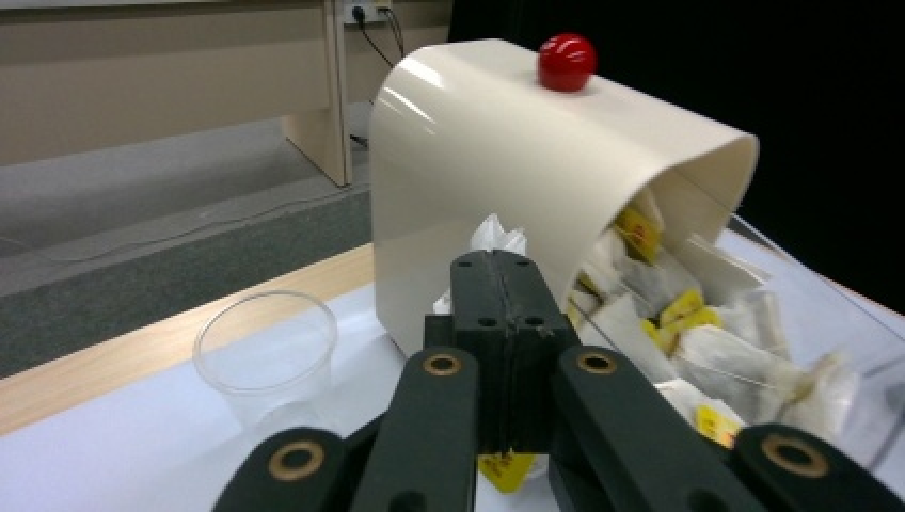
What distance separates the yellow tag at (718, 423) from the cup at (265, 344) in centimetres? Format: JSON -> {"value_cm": 23.8}
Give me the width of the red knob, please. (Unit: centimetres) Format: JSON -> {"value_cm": 2.5}
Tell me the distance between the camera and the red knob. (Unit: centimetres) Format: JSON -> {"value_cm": 20.1}
